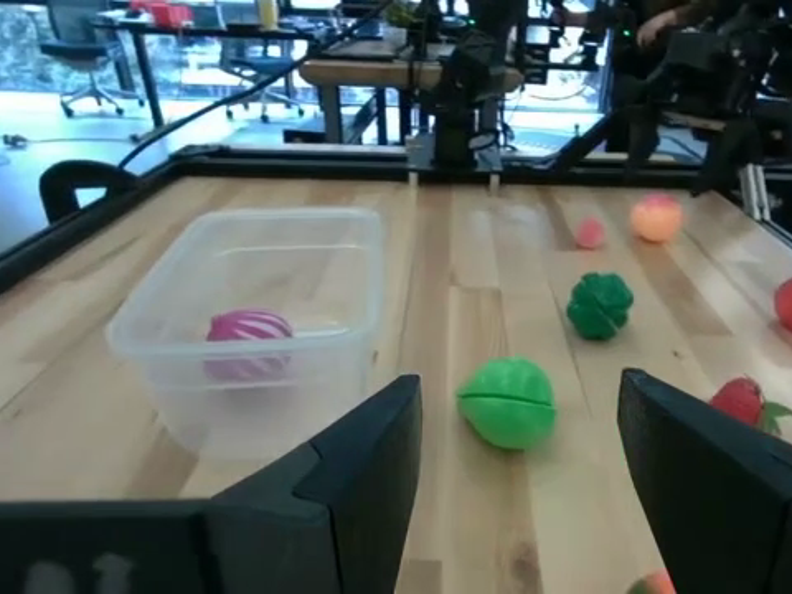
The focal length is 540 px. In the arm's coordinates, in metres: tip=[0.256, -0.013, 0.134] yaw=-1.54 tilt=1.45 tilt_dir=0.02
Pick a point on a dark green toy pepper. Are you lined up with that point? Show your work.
Dark green toy pepper: at (603, 299)
Going straight down, the gripper lands: below the image
Error right in the image ≈ 0.091 m
Error up in the image ≈ 0.254 m
Image right, in the arm's axes = (cos(yaw), sin(yaw)) = (cos(-1.54), sin(-1.54)) = (0.031, -1.000)
Image up, in the arm's axes = (-sin(yaw), cos(yaw)) = (1.000, 0.031)
Move = error right × image right + error up × image up = 0.091 × (0.031, -1.000) + 0.254 × (1.000, 0.031) = (0.257, -0.083) m
Goal = tip + move = (0.256, -0.013) + (0.257, -0.083) = (0.513, -0.096) m
Distance to move = √(0.257² + (-0.083)²) = 0.270 m
Lined up (within 0.02 m)? 0.270 ≥ 0.02, so no
